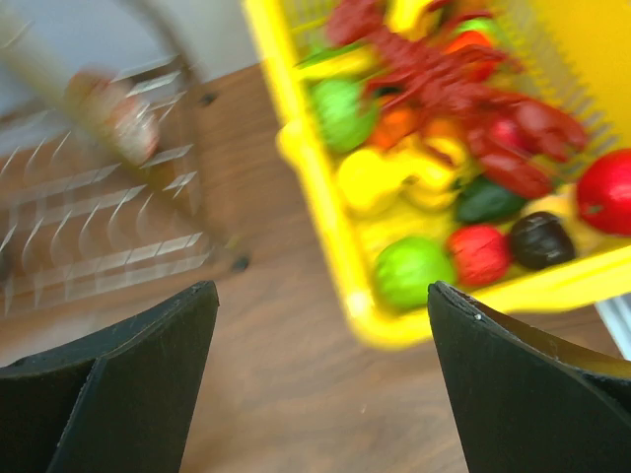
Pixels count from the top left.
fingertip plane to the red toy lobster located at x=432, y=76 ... 29 centimeters
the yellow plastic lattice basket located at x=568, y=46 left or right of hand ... right
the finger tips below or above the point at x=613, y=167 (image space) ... below
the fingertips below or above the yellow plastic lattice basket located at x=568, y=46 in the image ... below
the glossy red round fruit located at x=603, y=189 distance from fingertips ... 29 centimeters
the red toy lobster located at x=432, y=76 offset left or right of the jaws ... right 11 centimeters
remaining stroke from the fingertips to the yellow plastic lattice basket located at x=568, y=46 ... 32 centimeters
